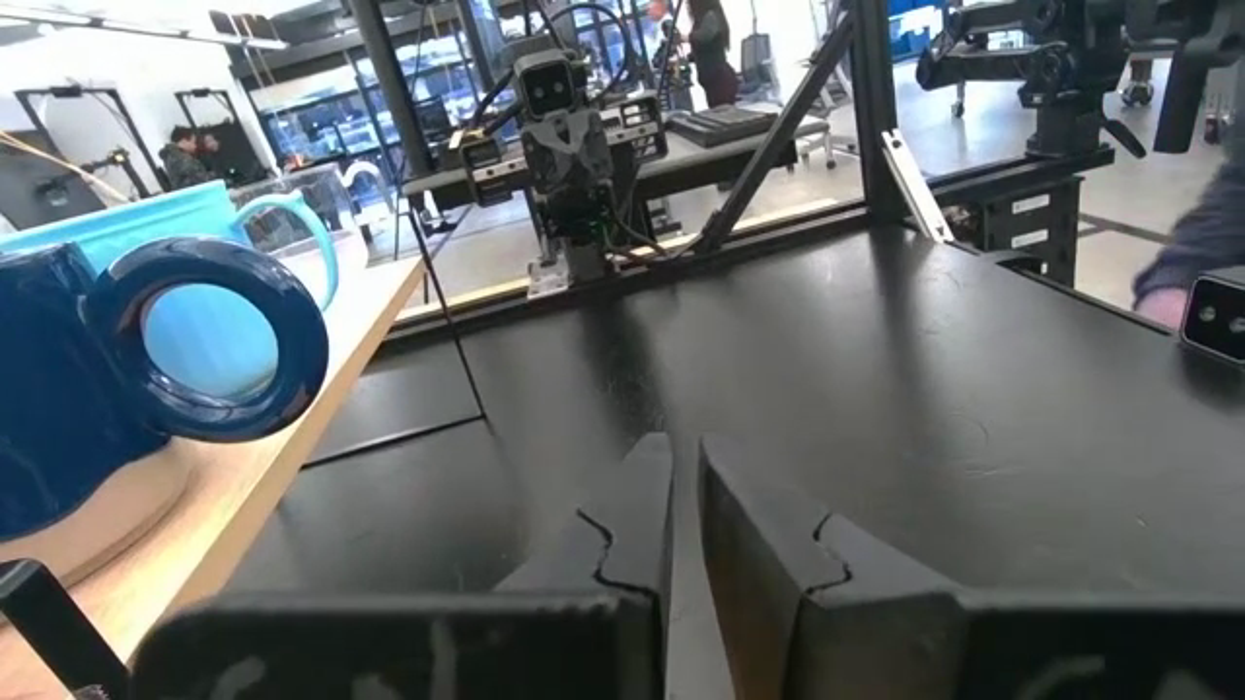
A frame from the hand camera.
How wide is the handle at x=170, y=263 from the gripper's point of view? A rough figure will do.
I'd put it at 6 centimeters.
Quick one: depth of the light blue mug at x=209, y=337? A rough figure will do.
It's roughly 23 centimeters from the lens.
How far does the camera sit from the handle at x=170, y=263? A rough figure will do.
About 17 centimeters from the camera.
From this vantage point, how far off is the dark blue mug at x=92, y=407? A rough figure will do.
Maybe 18 centimeters.
